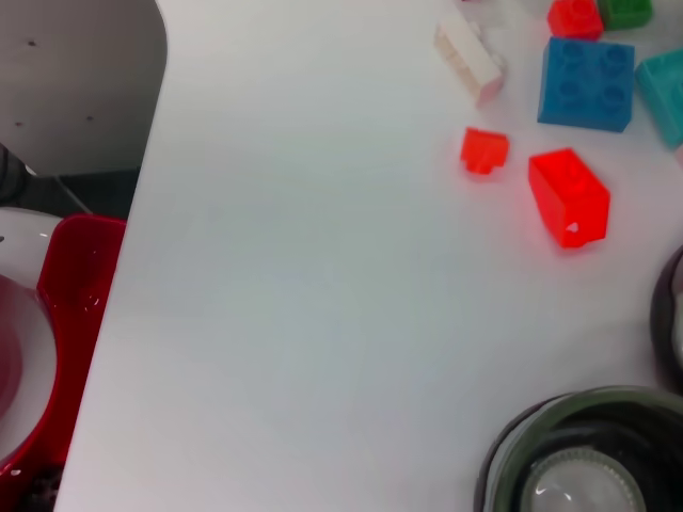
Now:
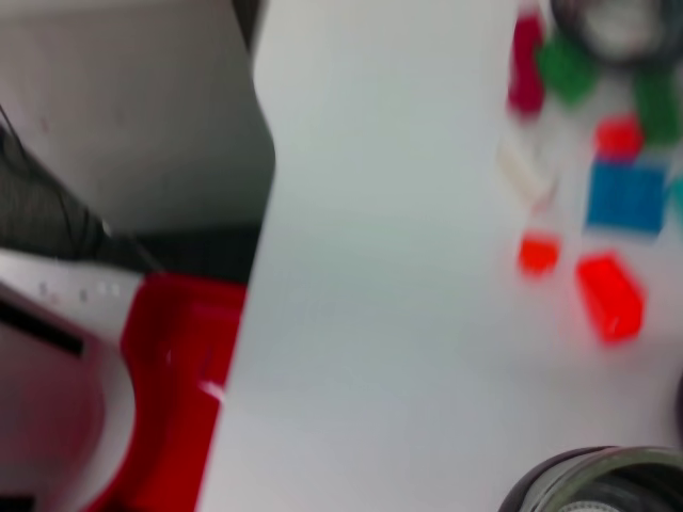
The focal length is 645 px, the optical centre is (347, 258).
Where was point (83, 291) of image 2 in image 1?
[2, 236]
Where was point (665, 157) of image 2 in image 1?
[631, 39]
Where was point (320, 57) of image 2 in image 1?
out of view
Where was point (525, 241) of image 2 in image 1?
[470, 134]
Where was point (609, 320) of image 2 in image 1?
[569, 219]
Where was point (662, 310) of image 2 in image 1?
[626, 213]
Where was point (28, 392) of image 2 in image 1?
out of view
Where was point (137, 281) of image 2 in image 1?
[57, 223]
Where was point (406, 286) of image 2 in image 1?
[330, 189]
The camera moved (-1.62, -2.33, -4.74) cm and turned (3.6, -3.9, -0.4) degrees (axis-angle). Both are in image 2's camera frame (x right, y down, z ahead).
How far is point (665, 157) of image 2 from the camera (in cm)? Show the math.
Same point in image 1: (631, 39)
Lens distortion: small
With the camera's turn undone = (631, 39) rotated by (-3.6, 3.9, 0.4) degrees = (680, 79)
Disparity in y = 79 - 157 = -78 px
Pixels from centre = 79 - 258 = -179 px
Depth = (focal length · move down - pixels from centre · move ahead) / disparity = (645 · (-2.33) - (-179) · (-4.74)) / (-78) = (-1502.85 - 848.46) / (-78) = -2351.31 / (-78) = 30.1 cm
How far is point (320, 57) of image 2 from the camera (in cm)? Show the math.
Same point in image 1: out of view, so can't triangulate
Estimated depth ≈ 33.2 cm
